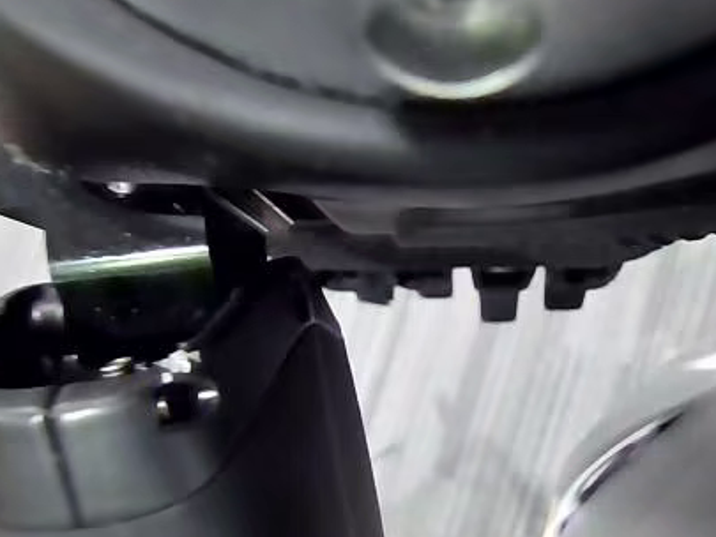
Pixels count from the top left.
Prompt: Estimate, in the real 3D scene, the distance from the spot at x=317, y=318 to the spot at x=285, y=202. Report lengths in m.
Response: 0.016 m

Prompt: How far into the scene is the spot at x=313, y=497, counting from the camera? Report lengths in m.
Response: 0.064 m

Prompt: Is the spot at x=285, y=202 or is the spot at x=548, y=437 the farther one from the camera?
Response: the spot at x=548, y=437

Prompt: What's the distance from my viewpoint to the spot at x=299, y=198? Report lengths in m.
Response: 0.070 m

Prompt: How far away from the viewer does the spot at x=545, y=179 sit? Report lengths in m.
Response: 0.055 m

